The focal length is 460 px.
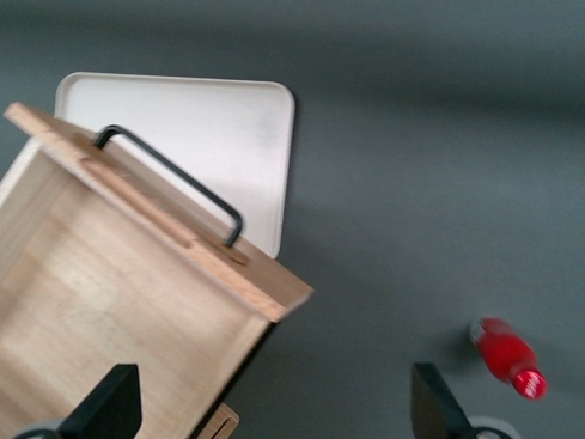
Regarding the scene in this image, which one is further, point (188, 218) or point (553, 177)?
point (553, 177)

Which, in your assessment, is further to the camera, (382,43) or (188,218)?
(382,43)

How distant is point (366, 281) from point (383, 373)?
0.427ft

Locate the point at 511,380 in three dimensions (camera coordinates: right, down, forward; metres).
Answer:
(0.218, 0.161, 0.454)

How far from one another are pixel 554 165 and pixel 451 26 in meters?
0.23

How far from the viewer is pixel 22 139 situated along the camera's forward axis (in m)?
0.75

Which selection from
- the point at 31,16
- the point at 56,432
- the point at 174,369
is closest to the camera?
the point at 56,432

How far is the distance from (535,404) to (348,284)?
29.2cm

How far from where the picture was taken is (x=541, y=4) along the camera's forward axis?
0.59m

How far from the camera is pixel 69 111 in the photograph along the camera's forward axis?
0.73m

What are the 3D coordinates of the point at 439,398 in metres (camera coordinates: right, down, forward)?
(0.037, 0.045, 0.115)

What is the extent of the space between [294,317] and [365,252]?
13.8 cm

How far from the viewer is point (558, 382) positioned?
597 mm

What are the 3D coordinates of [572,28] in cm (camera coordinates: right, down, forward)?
(36.6, -25.0, 58.7)

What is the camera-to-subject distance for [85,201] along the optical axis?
49.7 cm

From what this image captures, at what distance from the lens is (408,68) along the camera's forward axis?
0.63 metres

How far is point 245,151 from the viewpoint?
2.214ft

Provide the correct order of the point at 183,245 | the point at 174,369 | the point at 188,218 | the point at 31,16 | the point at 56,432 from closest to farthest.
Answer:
1. the point at 56,432
2. the point at 183,245
3. the point at 188,218
4. the point at 174,369
5. the point at 31,16

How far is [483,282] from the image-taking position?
0.61 metres

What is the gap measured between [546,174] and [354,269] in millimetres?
283

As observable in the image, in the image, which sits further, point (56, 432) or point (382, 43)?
point (382, 43)

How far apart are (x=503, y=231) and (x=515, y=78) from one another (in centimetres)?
20.4

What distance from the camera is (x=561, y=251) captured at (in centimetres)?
59.3
